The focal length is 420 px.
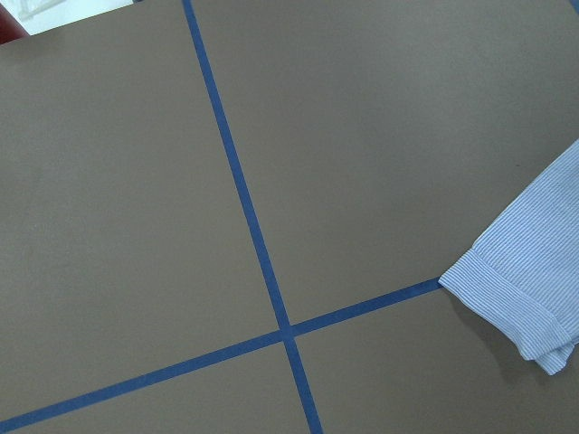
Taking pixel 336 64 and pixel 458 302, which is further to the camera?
pixel 336 64

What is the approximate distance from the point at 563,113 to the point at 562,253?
0.144m

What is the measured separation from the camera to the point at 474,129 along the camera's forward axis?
413 mm

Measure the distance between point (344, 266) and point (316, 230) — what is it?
0.139 feet

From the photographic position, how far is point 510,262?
1.231 feet

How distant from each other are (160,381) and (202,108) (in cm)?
26.5

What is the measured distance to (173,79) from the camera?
446 mm

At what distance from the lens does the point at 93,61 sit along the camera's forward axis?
1.503 ft

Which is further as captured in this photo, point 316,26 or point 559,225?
point 316,26

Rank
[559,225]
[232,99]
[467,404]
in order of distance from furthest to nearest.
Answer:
[232,99] → [559,225] → [467,404]

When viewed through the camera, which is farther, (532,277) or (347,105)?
(347,105)

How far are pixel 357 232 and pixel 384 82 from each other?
0.532 feet

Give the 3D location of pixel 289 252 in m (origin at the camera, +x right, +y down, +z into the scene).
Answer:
(0.000, 0.031, 0.390)

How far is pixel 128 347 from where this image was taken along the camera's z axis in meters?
0.374

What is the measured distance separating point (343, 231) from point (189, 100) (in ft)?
0.688

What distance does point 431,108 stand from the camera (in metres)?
0.422

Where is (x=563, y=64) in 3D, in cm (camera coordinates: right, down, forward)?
(28.0, -15.9, 42.8)

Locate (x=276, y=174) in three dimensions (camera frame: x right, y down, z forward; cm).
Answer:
(-1.3, -4.4, 41.1)

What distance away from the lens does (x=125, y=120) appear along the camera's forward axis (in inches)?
17.16

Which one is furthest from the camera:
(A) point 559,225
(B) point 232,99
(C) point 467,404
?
(B) point 232,99

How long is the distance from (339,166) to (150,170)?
0.615 feet

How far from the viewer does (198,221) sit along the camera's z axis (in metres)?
0.402

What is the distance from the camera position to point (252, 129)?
1.396 ft
